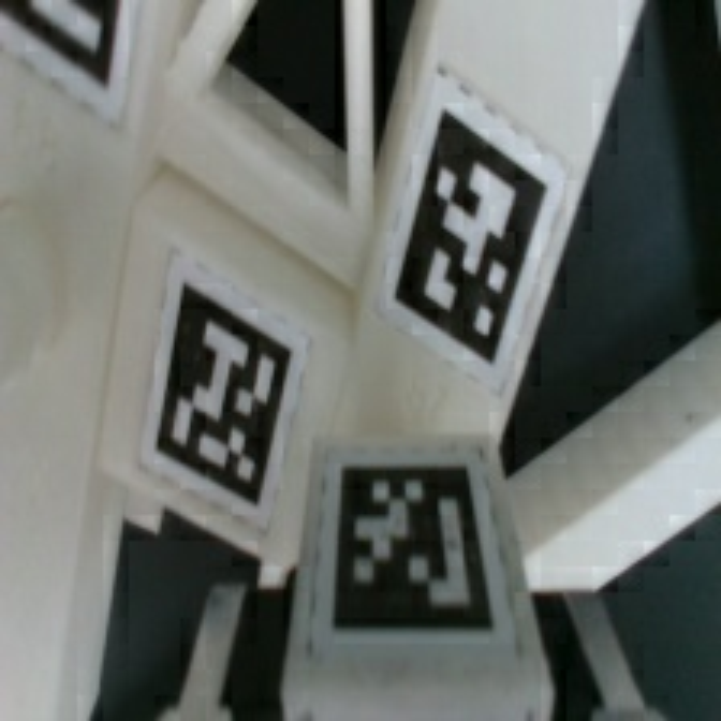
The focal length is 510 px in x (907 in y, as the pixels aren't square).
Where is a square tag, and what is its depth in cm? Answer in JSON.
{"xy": [230, 371], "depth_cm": 9.6}
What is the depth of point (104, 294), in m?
0.091
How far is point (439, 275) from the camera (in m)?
0.092
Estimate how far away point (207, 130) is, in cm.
9.4
